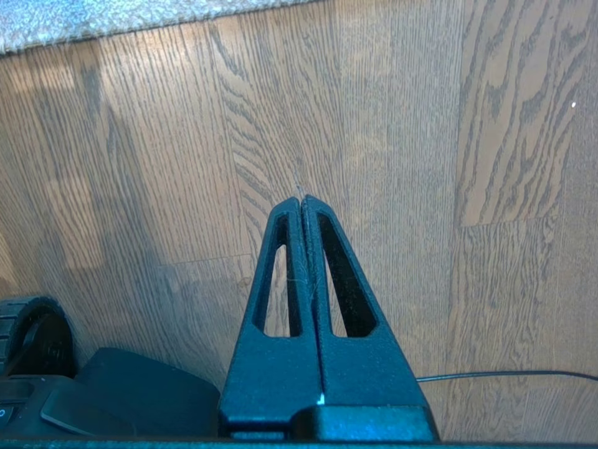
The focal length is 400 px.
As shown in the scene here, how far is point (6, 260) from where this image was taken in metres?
0.489

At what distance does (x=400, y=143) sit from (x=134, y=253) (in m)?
0.347

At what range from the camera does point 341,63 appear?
41.7 centimetres

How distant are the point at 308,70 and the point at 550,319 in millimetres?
464

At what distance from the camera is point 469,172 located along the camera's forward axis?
1.549 ft

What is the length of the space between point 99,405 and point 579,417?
2.277 ft

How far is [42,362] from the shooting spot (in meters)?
0.456

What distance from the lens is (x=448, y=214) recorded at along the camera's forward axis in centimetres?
49.2

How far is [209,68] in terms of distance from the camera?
1.351ft

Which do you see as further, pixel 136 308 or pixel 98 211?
pixel 136 308

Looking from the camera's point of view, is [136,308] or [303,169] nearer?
[303,169]

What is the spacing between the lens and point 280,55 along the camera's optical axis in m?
0.410

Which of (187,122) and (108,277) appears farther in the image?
(108,277)

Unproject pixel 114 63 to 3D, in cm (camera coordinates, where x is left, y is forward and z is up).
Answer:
(19.2, 40.4, 16.7)

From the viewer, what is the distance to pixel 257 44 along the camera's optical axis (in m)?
0.405

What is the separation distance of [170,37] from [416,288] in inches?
16.30

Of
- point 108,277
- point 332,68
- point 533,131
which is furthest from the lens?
point 108,277

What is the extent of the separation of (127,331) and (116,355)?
53mm

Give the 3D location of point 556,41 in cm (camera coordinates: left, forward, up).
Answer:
(-25.8, 42.3, 18.4)

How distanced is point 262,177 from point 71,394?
0.947ft

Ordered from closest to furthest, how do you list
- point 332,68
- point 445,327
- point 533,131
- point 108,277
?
point 332,68 < point 533,131 < point 108,277 < point 445,327

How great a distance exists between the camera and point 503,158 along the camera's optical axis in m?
0.469

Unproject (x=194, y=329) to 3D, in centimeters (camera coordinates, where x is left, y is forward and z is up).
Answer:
(14.5, 54.7, -14.6)
